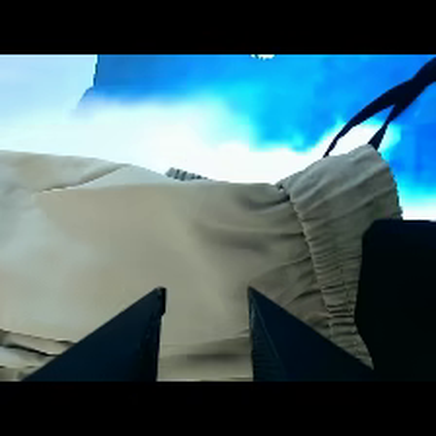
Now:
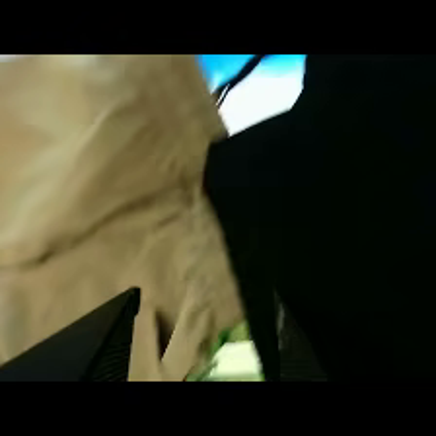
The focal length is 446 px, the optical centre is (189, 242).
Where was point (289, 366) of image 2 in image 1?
on the gripper
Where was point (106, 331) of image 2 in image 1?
on the gripper
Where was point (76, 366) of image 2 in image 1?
on the gripper
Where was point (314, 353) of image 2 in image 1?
on the gripper
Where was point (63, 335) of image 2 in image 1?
on the gripper
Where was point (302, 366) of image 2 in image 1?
on the gripper
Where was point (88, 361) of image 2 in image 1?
on the gripper
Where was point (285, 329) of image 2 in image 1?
on the gripper
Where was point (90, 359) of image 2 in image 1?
on the gripper
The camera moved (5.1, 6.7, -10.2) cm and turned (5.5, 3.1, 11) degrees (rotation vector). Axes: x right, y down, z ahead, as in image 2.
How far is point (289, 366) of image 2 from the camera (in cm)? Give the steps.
Same point in image 1: it moves with the camera, so can't triangulate
Depth by eye: about 14.8 cm
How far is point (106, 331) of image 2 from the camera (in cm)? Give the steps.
Same point in image 1: it moves with the camera, so can't triangulate
Depth by eye: about 12.5 cm
